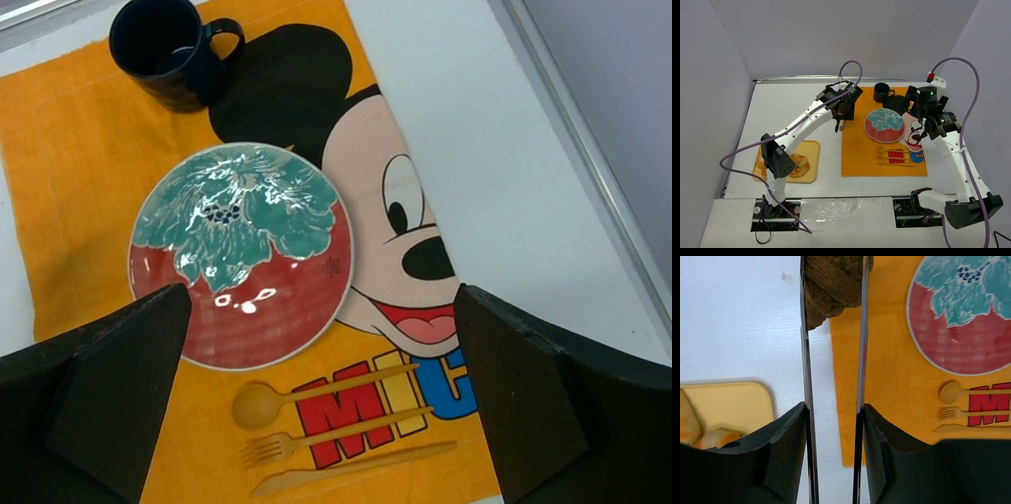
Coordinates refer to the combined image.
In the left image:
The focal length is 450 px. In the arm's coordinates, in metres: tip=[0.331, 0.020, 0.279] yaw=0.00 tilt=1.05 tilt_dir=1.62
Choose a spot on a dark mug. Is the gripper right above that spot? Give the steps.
Dark mug: pixel (171, 48)
Going straight down, the gripper lands at: (349, 309)
Error right in the picture ≈ -0.189 m
Error up in the picture ≈ 0.277 m
Picture right, in the arm's axes = (cos(yaw), sin(yaw)) = (cos(0.00), sin(0.00)) = (1.000, 0.000)
Picture up, in the arm's axes = (-sin(yaw), cos(yaw)) = (0.000, 1.000)
Move = error right * picture right + error up * picture up = -0.189 * (1.000, 0.000) + 0.277 * (0.000, 1.000) = (-0.189, 0.277) m
New position = tip + move = (0.331, 0.020) + (-0.189, 0.277) = (0.142, 0.297) m
Distance to move = sqrt((-0.189)^2 + 0.277^2) = 0.335 m
Lined up (within 0.02 m)? 0.335 >= 0.02, so no
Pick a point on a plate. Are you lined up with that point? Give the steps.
Plate: pixel (244, 302)
Going straight down, the gripper lands at: (349, 309)
Error right in the picture ≈ -0.100 m
Error up in the picture ≈ 0.006 m
Picture right, in the arm's axes = (cos(yaw), sin(yaw)) = (cos(0.00), sin(0.00)) = (1.000, 0.000)
Picture up, in the arm's axes = (-sin(yaw), cos(yaw)) = (0.000, 1.000)
Move = error right * picture right + error up * picture up = -0.100 * (1.000, 0.000) + 0.006 * (0.000, 1.000) = (-0.100, 0.006) m
New position = tip + move = (0.331, 0.020) + (-0.100, 0.006) = (0.231, 0.026) m
Distance to move = sqrt((-0.100)^2 + 0.006^2) = 0.100 m
Lined up (within 0.02 m)? 0.100 >= 0.02, so no
